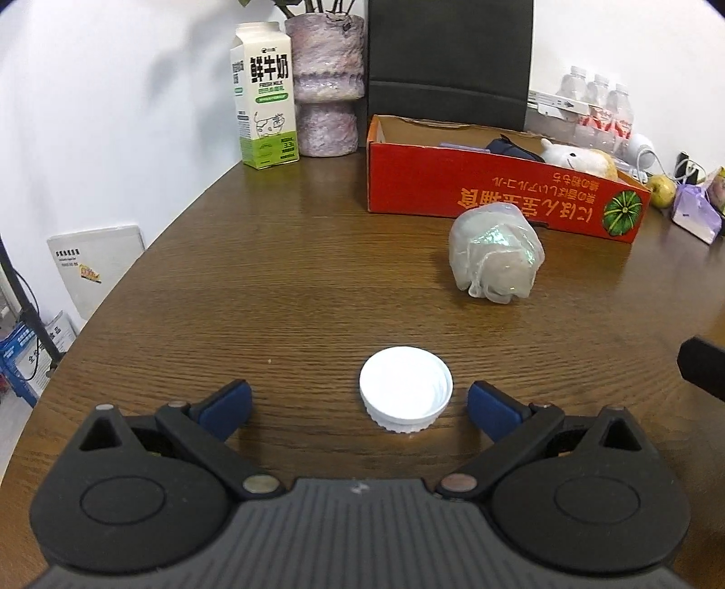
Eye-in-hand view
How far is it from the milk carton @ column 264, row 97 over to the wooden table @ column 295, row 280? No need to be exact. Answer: 13 inches
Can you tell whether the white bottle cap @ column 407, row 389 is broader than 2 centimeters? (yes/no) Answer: Yes
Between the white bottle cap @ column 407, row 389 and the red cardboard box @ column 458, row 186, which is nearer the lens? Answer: The white bottle cap
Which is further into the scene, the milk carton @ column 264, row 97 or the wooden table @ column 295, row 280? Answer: The milk carton
